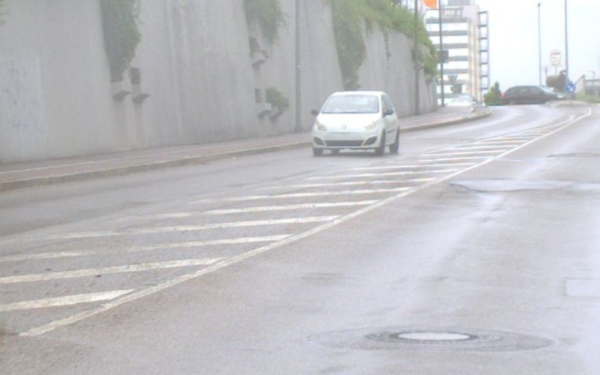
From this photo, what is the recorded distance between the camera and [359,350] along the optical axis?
1596cm

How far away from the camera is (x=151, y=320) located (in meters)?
18.0

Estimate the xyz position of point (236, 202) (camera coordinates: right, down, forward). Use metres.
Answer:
(-0.86, 0.20, 34.86)

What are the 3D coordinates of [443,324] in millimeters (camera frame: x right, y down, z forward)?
(958, 910, 17280)

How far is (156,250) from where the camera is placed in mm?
25512

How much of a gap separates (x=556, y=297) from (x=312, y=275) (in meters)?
3.13

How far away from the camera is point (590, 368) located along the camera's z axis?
1494 cm

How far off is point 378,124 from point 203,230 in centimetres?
2953

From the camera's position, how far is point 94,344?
15.9m

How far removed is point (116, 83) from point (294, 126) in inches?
668

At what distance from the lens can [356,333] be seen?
16.7m

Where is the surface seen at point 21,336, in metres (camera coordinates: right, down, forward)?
(-1.75, 0.93, 16.21)

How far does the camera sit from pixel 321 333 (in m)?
16.6

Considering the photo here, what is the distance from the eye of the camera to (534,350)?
52.6 ft

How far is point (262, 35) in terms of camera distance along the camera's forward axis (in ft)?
229
